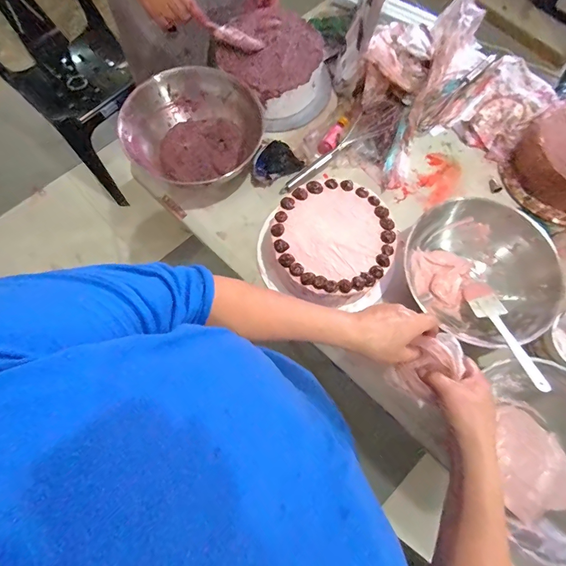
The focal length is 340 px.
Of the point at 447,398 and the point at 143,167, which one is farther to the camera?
the point at 143,167

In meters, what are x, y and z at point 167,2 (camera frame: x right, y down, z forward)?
(-0.219, -0.536, 0.643)

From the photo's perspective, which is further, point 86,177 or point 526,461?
point 86,177

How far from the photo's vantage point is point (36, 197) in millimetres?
1405

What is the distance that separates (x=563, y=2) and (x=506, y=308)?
1.83 m

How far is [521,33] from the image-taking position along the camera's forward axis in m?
1.63

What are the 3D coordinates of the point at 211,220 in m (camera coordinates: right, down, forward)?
(-0.131, -0.117, 0.634)

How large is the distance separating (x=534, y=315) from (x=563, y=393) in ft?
0.38

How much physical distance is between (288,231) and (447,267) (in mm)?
287

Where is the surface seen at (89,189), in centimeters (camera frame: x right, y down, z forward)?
(-81.5, -39.5, 145.5)

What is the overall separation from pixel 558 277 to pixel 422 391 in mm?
310

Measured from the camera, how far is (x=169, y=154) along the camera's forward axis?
0.65m

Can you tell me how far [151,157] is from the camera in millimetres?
621

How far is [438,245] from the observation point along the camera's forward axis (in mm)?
601

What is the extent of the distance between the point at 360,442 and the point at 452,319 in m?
0.26

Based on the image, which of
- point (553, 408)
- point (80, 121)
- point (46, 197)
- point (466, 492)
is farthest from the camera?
point (46, 197)

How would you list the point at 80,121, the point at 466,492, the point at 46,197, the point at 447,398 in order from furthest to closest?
the point at 46,197, the point at 80,121, the point at 447,398, the point at 466,492

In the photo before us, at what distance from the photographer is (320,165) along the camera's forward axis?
64.6 cm

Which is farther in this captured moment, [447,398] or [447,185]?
[447,185]

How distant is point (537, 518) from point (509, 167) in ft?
1.94

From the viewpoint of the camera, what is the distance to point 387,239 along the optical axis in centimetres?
54.0

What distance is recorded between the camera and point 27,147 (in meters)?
1.35

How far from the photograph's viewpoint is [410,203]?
655 mm
